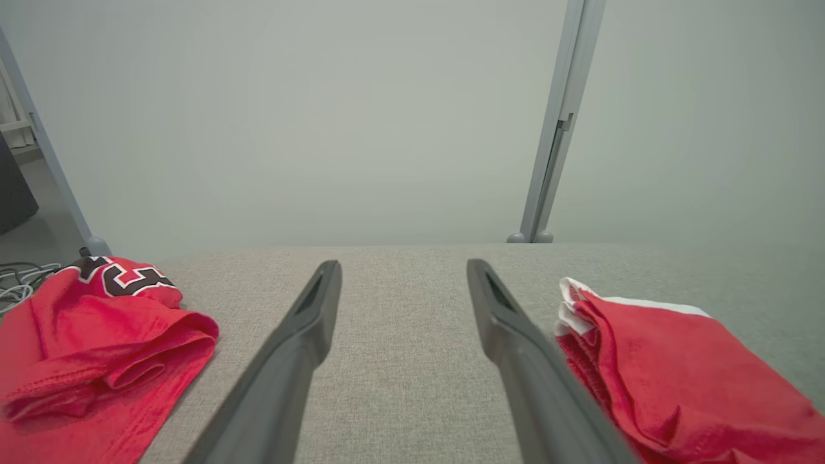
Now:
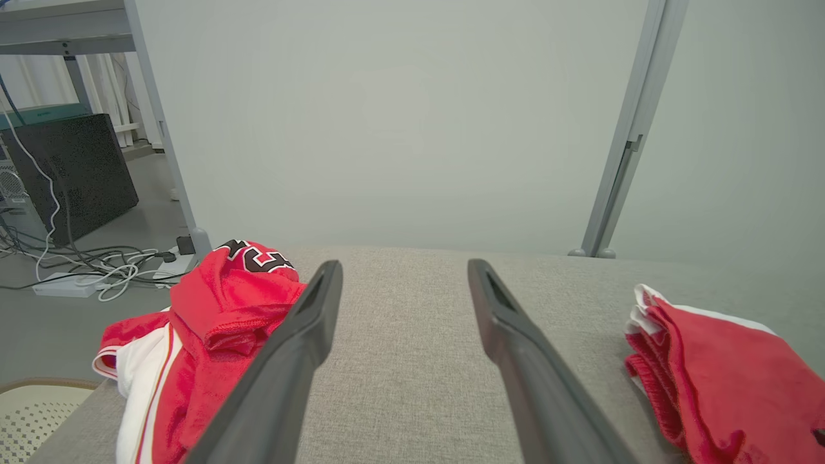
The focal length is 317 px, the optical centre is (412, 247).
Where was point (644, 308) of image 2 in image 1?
[572, 304]
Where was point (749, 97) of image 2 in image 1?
[673, 72]
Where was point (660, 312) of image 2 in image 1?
[589, 307]
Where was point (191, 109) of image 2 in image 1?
[66, 97]
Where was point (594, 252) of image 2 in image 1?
[533, 236]
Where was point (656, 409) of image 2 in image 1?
hidden
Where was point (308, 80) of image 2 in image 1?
[205, 57]
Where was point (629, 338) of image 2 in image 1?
[559, 340]
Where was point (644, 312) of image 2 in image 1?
[572, 308]
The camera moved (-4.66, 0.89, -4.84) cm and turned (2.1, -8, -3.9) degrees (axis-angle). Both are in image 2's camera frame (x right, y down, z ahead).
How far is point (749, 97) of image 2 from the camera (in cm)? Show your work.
Same point in image 1: (673, 72)
Lens distortion: too large to triangulate
Depth ≈ 56.9 cm
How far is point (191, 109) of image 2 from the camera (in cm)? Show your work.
Same point in image 1: (66, 97)
Lens distortion: too large to triangulate
Depth ≈ 68.5 cm
